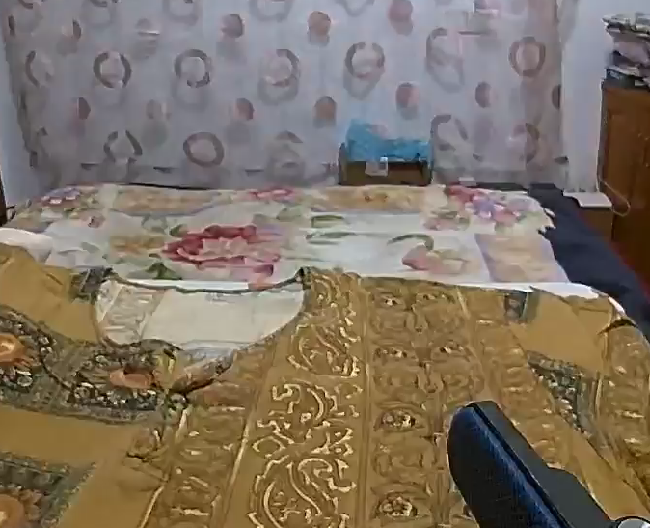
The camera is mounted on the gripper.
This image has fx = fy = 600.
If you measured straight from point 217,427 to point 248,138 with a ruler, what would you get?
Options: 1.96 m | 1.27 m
1.96 m
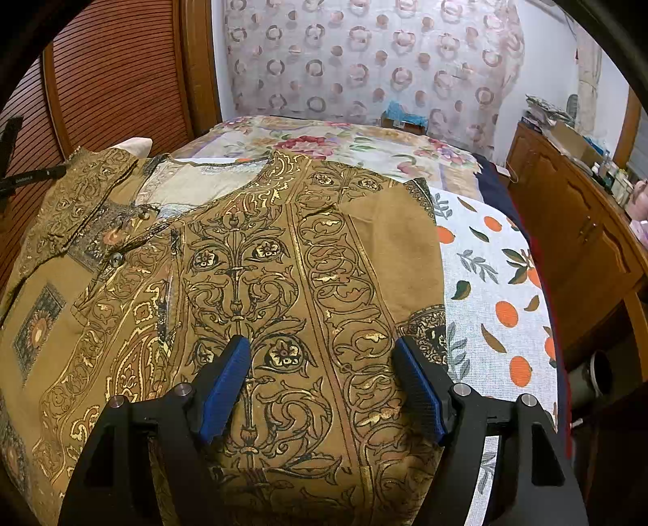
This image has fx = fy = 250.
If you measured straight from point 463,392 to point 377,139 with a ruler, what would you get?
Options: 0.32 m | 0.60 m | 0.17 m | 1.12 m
1.12 m
